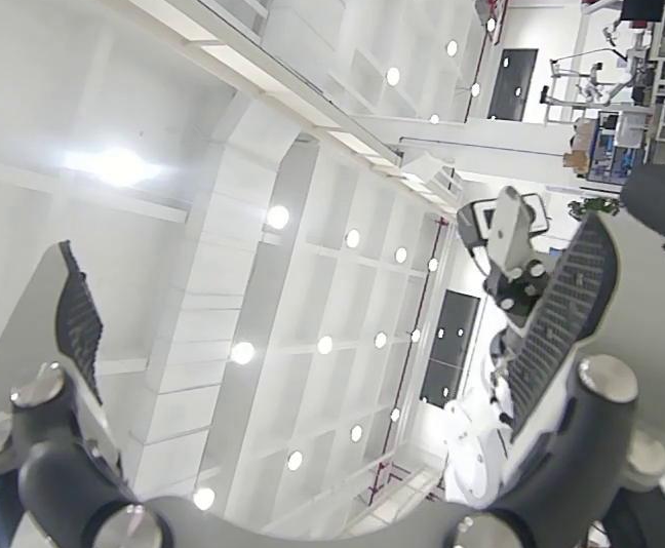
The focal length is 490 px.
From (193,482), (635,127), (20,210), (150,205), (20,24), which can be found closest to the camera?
(20,24)

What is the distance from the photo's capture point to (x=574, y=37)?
6612 millimetres

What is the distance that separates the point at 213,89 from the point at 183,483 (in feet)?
12.088

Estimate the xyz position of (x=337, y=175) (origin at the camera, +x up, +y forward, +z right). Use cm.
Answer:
(117.7, 560.9, 11.0)

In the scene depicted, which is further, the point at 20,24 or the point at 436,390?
the point at 436,390

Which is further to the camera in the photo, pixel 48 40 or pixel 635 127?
pixel 635 127

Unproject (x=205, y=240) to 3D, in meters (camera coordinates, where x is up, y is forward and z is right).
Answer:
(0.316, 4.156, -1.049)

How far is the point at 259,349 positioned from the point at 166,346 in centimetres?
122.7

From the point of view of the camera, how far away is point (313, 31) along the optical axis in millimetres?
4463

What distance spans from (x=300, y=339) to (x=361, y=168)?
2149 millimetres

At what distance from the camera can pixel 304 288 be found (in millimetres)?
5589

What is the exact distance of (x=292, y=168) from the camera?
516.4 centimetres

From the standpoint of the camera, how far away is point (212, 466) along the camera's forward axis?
5231mm

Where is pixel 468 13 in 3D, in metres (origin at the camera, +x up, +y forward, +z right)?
(3.833, 6.861, 2.060)

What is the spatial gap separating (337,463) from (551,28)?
688.7 centimetres

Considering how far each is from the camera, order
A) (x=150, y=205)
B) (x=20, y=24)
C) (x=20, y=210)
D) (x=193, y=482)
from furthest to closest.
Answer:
(x=193, y=482) → (x=150, y=205) → (x=20, y=210) → (x=20, y=24)

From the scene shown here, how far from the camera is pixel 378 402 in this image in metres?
7.688

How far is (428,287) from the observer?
7793 mm

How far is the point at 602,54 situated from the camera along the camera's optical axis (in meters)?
6.373

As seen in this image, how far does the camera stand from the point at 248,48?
3.465 m

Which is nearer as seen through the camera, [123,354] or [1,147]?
[1,147]

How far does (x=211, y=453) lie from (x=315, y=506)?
244.2 cm

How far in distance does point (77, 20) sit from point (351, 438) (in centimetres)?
634.1
